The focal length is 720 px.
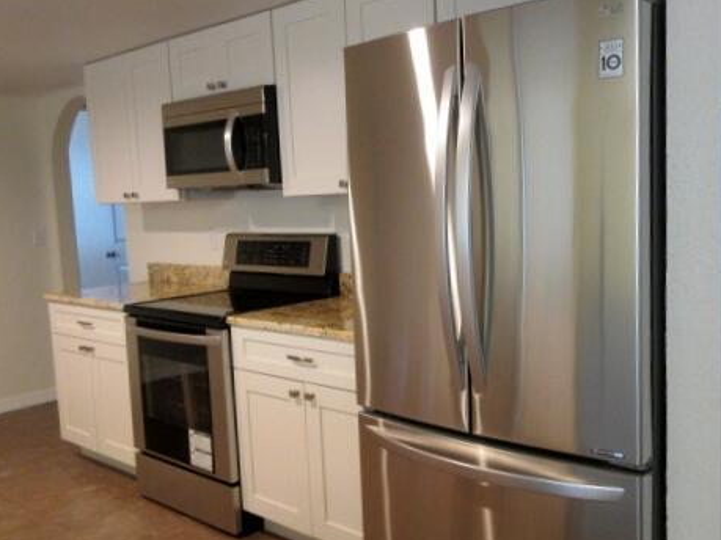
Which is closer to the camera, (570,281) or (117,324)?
(570,281)

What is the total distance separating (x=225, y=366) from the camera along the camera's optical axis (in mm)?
2900

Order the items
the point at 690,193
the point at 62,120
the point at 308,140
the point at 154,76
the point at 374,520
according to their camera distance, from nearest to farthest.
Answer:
the point at 690,193 < the point at 374,520 < the point at 308,140 < the point at 154,76 < the point at 62,120

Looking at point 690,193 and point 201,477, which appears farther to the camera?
point 201,477

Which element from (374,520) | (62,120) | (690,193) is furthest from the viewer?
(62,120)

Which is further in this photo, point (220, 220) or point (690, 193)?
point (220, 220)

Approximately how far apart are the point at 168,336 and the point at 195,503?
0.72 m

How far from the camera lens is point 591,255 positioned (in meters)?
1.57

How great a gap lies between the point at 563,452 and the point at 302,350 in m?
1.16

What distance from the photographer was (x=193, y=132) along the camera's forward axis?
137 inches

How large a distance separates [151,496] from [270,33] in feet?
7.08

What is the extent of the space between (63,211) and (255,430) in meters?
3.21

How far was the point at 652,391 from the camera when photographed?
157 cm

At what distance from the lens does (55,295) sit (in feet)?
13.1

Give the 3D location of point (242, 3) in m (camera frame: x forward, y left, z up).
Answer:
(3.06, 0.49, 1.11)

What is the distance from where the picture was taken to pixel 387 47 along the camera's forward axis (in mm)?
1943

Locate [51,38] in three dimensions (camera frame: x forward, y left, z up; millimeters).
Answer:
(3563, 1472, 1106)

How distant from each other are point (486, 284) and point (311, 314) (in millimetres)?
1187

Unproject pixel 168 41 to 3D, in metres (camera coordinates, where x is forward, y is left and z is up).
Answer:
(3.65, 0.94, 1.13)

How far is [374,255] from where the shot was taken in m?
2.03

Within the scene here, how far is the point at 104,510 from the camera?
335cm

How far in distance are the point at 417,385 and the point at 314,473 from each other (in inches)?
33.3

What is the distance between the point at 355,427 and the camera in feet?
8.08
